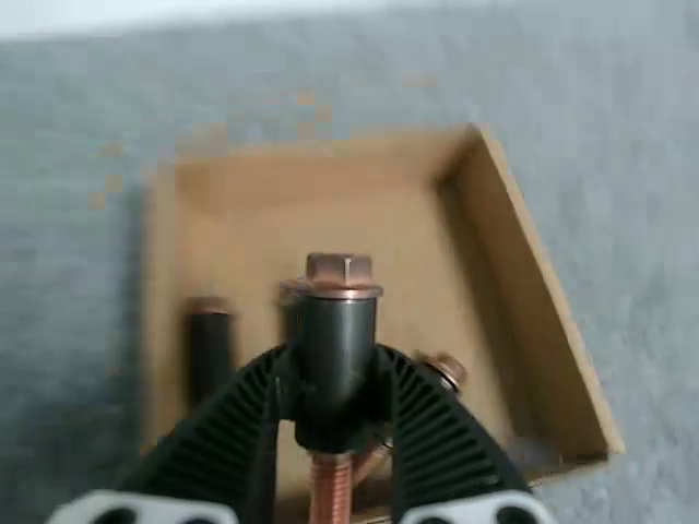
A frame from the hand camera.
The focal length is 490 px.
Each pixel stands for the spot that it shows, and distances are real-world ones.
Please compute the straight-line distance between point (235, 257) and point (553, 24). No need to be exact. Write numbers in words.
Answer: three hundred seven millimetres
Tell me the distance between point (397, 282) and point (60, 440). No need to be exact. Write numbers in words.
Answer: one hundred sixty millimetres
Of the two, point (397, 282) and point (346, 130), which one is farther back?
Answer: point (346, 130)
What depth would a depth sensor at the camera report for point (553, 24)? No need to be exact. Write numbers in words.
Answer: three hundred eighty millimetres
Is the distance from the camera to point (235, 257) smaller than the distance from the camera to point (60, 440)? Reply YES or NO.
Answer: NO
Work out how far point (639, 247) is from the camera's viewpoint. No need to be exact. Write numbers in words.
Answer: two hundred seventy millimetres
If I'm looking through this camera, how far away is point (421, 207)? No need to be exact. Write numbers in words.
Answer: two hundred seventy-three millimetres
